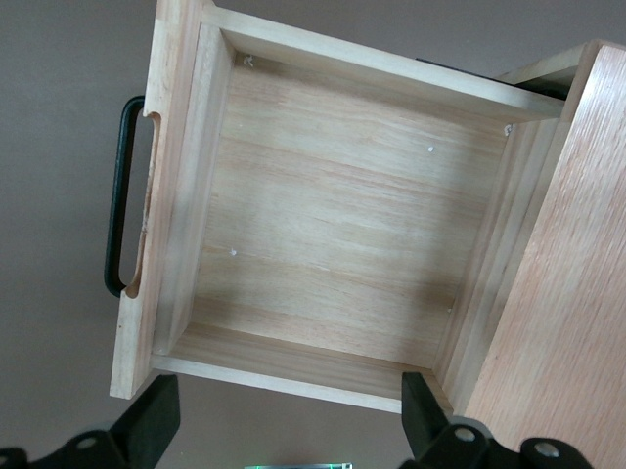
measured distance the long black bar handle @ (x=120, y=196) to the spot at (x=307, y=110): 18 cm.
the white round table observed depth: Not in this picture.
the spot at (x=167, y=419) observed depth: 14 cm.
